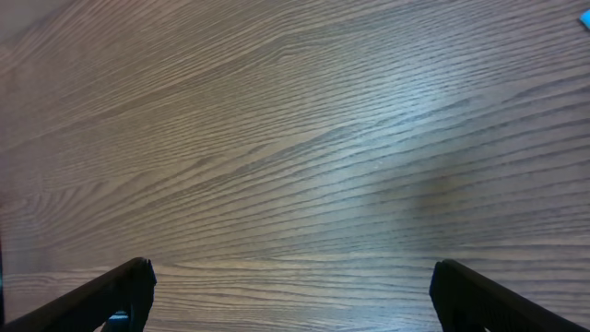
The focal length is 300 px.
the spot at pixel (278, 27) behind the spot at pixel (432, 17) (depth): 2.1 inches
the spot at pixel (335, 211) behind the spot at pixel (503, 115) (depth): 2.2 inches
the spot at pixel (532, 43) range from camera: 8.8 inches
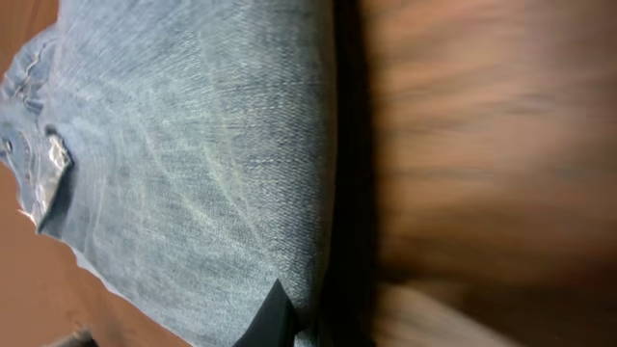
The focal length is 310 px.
the spot at pixel (382, 160) range from camera: 3.4 inches
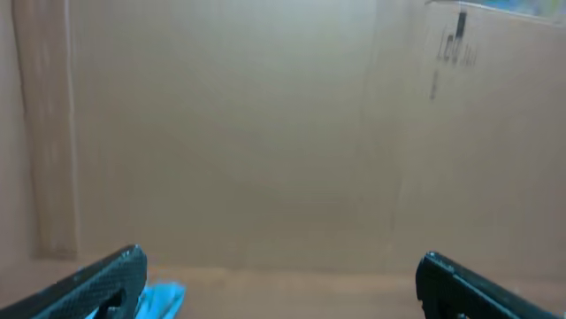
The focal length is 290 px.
the spot at pixel (306, 58) range from camera: 26.9 inches
